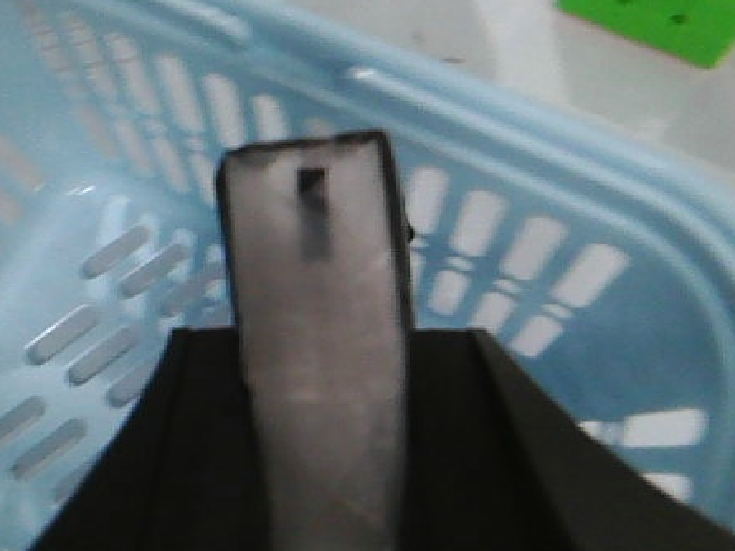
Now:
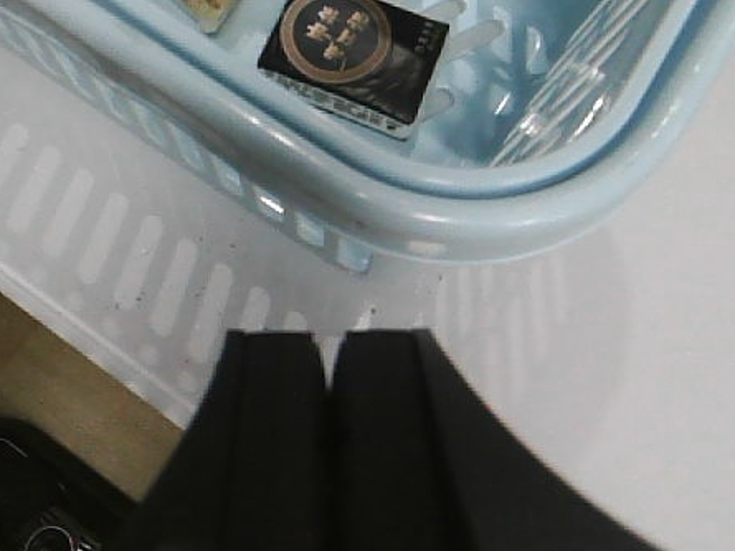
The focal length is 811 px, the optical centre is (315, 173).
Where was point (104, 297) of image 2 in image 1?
out of view
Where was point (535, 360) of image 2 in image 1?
out of view
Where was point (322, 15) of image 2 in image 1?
hidden
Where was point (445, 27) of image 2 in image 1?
hidden
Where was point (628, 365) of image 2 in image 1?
out of view
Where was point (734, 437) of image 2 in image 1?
out of view
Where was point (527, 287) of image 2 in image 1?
out of view
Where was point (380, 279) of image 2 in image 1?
out of view
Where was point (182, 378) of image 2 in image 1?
out of view
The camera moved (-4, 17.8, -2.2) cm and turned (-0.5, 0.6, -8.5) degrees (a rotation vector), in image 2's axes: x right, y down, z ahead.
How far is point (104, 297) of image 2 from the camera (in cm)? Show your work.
Same point in image 1: out of view, so can't triangulate
Depth ≈ 34.9 cm
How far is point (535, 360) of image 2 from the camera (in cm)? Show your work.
Same point in image 1: out of view, so can't triangulate
Depth ≈ 34.7 cm
